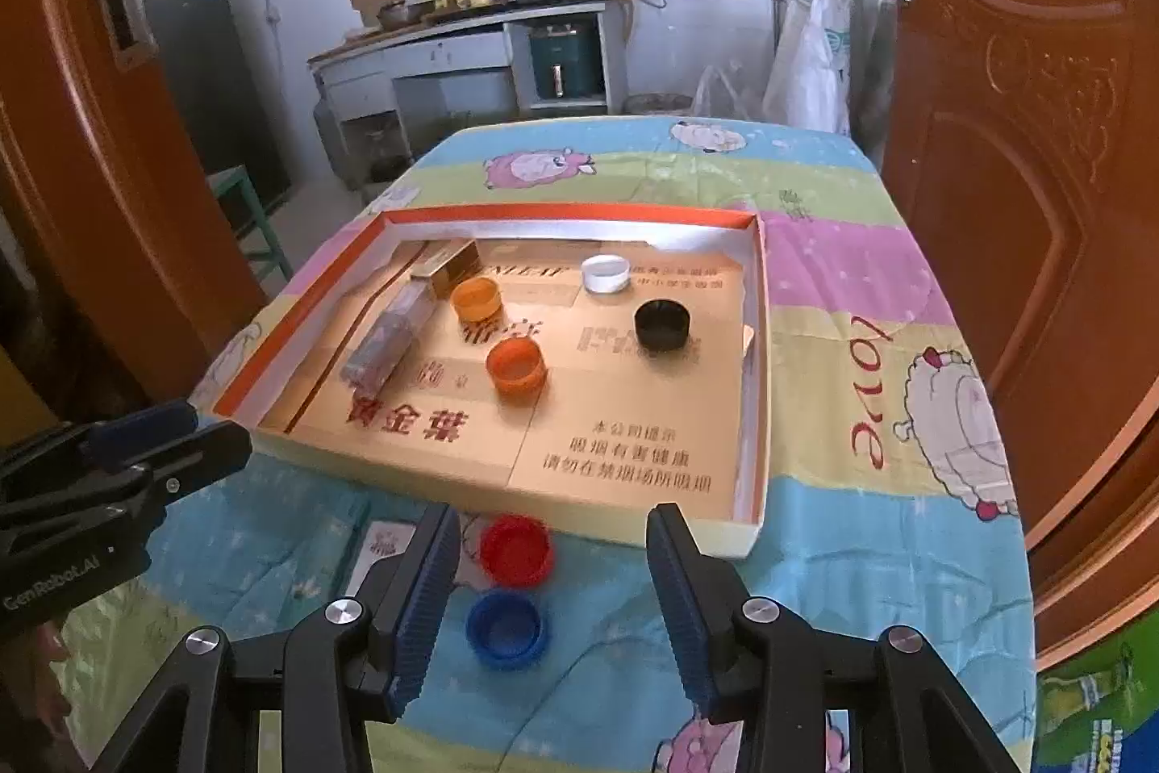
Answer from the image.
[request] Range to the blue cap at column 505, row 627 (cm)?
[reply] 18.0 centimetres from the camera.
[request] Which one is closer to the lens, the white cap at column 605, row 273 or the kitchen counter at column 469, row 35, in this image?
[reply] Looks like the white cap.
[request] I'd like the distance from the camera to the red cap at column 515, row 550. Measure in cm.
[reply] Roughly 20.2 centimetres.
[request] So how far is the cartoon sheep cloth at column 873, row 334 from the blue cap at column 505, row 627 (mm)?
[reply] Approximately 265 millimetres.
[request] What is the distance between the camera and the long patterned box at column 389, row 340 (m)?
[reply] 0.284 metres.
